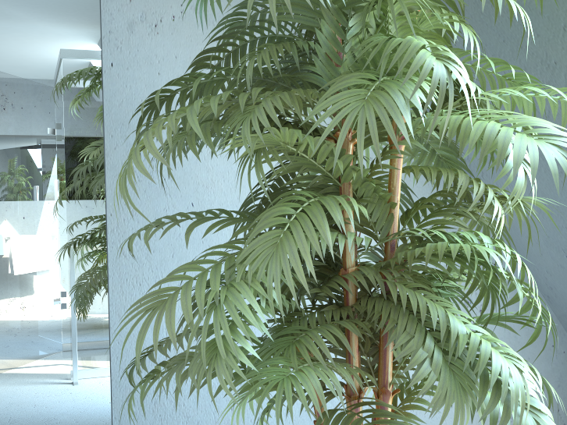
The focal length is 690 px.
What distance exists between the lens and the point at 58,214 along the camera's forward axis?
2.20 metres

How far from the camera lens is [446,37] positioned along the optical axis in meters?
1.60

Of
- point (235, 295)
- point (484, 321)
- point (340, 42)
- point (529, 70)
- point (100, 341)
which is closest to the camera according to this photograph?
point (235, 295)

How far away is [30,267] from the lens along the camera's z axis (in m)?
2.17

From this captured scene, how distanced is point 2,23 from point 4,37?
0.04 meters

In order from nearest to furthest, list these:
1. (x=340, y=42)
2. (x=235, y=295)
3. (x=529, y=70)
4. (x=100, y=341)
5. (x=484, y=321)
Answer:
(x=235, y=295) < (x=340, y=42) < (x=484, y=321) < (x=529, y=70) < (x=100, y=341)

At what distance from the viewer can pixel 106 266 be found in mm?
2253

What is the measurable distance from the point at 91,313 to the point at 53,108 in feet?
2.21

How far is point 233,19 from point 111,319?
1.10 m

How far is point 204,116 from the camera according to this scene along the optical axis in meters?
1.27

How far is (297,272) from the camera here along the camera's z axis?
1.09m

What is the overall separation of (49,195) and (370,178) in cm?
119

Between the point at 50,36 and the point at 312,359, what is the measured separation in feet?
4.85

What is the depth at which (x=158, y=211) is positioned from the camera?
90.6 inches

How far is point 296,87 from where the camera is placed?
4.49 feet

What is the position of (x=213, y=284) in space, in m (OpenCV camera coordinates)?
(-0.11, 0.11, 1.10)

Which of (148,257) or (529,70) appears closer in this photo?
(529,70)

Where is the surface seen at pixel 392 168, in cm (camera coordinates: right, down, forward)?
(20, -8, 132)

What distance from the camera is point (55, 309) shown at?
2193 millimetres

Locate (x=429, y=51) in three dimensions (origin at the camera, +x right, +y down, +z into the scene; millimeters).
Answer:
(217, -239, 1054)

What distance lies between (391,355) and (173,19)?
1.46 m

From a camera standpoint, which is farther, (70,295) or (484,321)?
(70,295)
